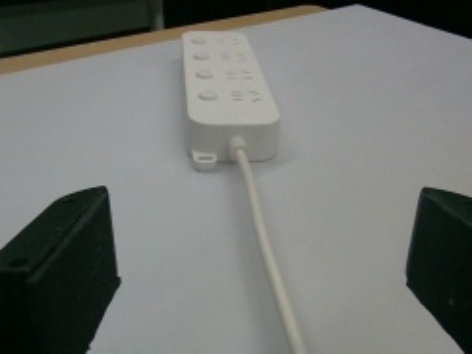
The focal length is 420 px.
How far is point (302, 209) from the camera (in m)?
0.276
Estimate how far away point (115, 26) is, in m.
1.866
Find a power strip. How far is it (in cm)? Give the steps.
Position in the image: (231, 101)
Opposite edges: (186, 101), (271, 96)
Size in the image = sqrt((271 - 186)^2 + (101 - 96)^2) = 85 px
True size ≈ 6.8 cm
Distance = focal length * true size / size in the image = 420 * 6.8 / 85 = 33.6 cm
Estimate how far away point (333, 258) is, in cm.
24.4
